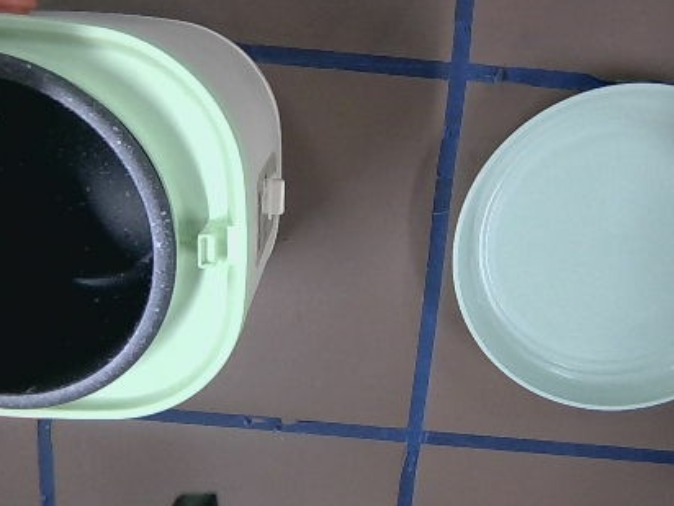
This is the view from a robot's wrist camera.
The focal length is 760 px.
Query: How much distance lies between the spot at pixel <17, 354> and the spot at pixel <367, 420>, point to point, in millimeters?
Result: They're about 243 mm apart.
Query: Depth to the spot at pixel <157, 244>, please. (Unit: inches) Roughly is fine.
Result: 11 in or so.
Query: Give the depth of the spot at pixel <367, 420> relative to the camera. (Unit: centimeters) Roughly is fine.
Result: Around 51 cm.
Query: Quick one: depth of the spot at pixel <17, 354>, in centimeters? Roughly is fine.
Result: 33 cm from the camera.
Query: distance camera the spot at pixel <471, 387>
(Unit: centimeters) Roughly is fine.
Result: Roughly 49 cm from the viewpoint.
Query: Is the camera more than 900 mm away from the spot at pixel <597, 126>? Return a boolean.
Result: false
